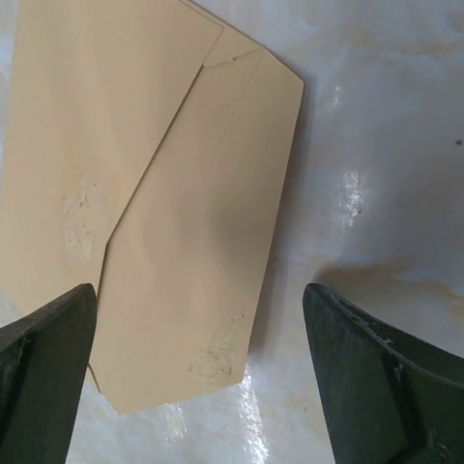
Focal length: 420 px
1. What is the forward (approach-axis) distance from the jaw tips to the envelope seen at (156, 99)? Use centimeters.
I'd say 5.9 cm.
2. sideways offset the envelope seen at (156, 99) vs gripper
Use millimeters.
17 mm left, approximately.
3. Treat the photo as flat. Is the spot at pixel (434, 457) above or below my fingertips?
The spot at pixel (434, 457) appears below the fingertips in the photo.
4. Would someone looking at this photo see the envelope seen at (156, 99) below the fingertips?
No.
